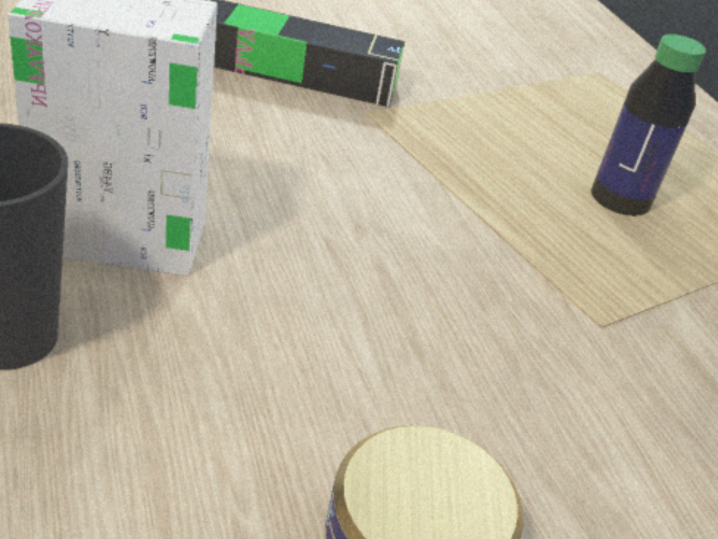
[request] Camera distance of the can at (423, 523) (cm)? Number only.
[reply] 37.3
[request] Tell me the distance from the viewpoint to the box at (121, 114). Give it in cm. Number only.
[reply] 46.0
[request] how far is the bottle at (649, 128) from the can at (423, 523) in real life
Give it in cm. Number only.
[reply] 35.8
[request] How far does the bottle at (649, 128) lie from the point of view of this shot (cm)? Number only.
[reply] 60.9
